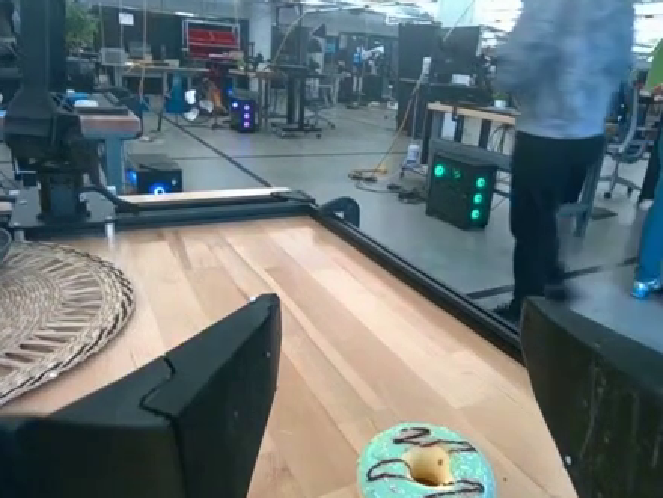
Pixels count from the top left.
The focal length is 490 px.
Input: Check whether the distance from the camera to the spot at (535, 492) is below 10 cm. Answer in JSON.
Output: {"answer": false}
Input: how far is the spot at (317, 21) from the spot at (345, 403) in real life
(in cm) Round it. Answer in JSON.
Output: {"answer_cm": 557}
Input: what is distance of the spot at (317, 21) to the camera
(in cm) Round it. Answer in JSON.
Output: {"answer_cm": 531}
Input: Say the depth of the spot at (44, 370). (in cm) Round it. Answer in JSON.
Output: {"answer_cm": 39}
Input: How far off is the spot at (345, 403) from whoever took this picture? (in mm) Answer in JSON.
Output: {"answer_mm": 385}
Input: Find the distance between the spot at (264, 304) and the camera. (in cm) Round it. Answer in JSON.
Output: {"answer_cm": 10}
